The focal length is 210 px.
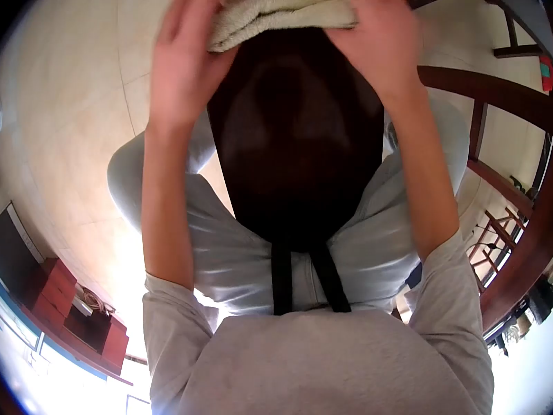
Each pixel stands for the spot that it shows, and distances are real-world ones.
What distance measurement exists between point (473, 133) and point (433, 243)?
30.65 inches

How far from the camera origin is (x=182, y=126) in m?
0.173

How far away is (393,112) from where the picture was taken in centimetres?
17.8

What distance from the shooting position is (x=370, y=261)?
0.309 meters

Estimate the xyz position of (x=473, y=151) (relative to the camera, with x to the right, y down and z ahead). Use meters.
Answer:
(0.825, -0.238, 0.585)

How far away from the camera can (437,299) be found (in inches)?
7.60

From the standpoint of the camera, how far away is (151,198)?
208mm

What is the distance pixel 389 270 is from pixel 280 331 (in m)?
0.210

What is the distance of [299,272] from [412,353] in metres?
0.216

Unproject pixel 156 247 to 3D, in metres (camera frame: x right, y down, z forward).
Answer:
(-0.151, 0.050, 0.235)

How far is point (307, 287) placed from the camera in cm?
33.0

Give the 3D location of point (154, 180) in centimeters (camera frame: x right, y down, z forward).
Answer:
(-12.8, -2.7, 19.5)

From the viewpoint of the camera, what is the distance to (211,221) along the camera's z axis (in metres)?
0.301

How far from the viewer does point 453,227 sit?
21.0 cm

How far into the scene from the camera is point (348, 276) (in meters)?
0.316
